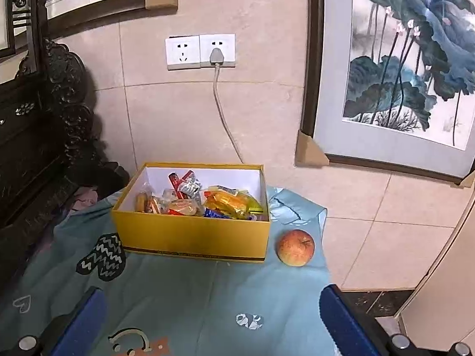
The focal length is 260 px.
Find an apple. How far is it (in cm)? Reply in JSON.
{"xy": [295, 248], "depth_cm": 49.5}
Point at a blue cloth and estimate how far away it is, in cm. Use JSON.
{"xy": [237, 335], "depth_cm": 41.3}
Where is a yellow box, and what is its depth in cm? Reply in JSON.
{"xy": [149, 233], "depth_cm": 52.5}
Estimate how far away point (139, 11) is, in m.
0.466
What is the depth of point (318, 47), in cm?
44.2
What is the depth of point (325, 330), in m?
0.403
